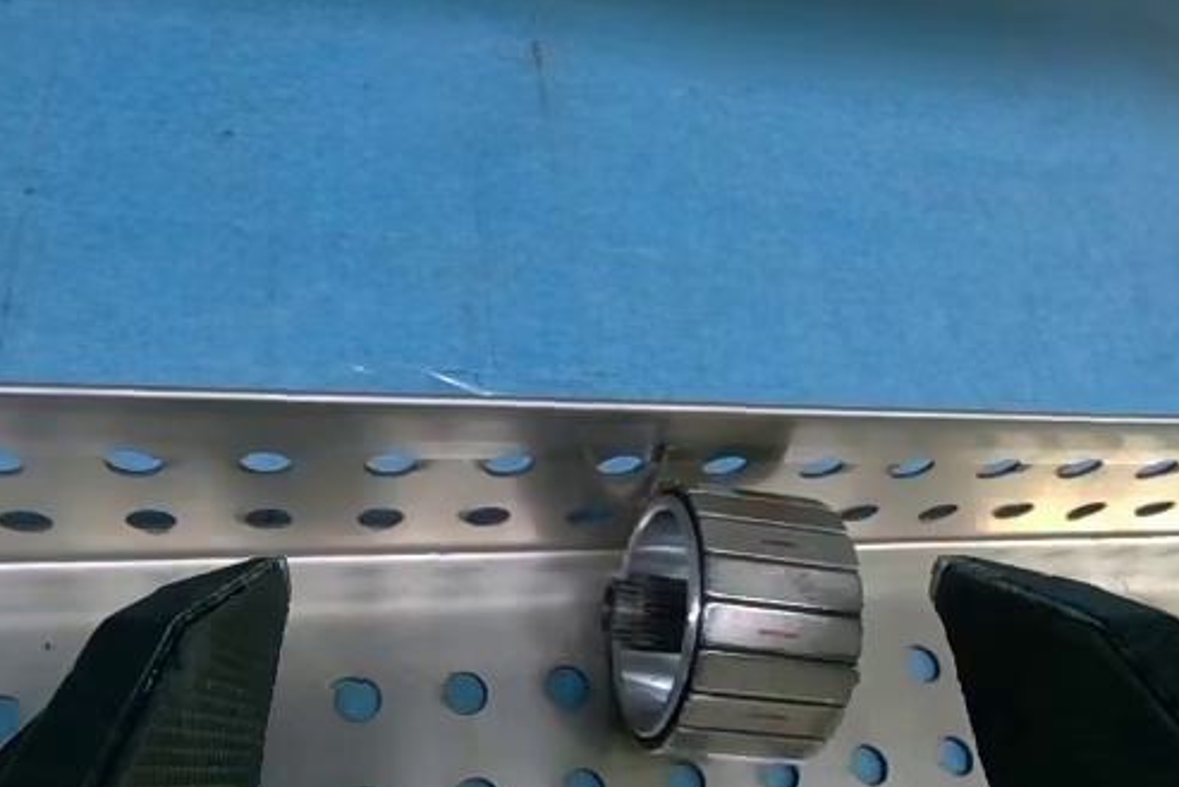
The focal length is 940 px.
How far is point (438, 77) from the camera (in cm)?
18.2
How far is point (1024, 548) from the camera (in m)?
0.16
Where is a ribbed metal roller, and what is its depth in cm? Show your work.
Pixel: (732, 618)
Endpoints: (723, 755), (742, 490)
Size in pixels = √((742 - 723)² + (755 - 490)²) = 266 px
Real size ≈ 3.3 cm
Distance from the camera = focal length × real size / size in pixels = 940 × 3.3 / 266 = 11.7 cm
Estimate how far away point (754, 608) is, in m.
0.11
